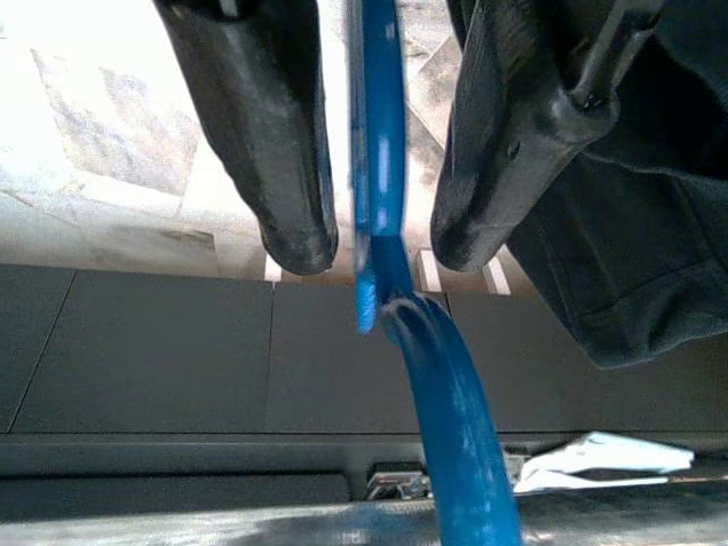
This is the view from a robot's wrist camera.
Measured from the camera, the point at x=315, y=424 is 70 centimeters away.
Measured from the camera, the point at x=121, y=211 sits behind the point at x=484, y=229 by 91 centimeters.
Straight-line distance, the point at x=484, y=229 to the point at x=121, y=211: 107 centimeters.
From the look of it, the point at x=429, y=350 is 7 centimeters from the camera.
The z-distance from the camera to the point at x=23, y=41 is 73 centimeters.
The extra depth of the point at x=120, y=93 over the point at x=427, y=308 is 73 centimeters.
Measured in 3D, the distance from the point at x=120, y=93 to the point at x=315, y=424 is 66 centimeters.
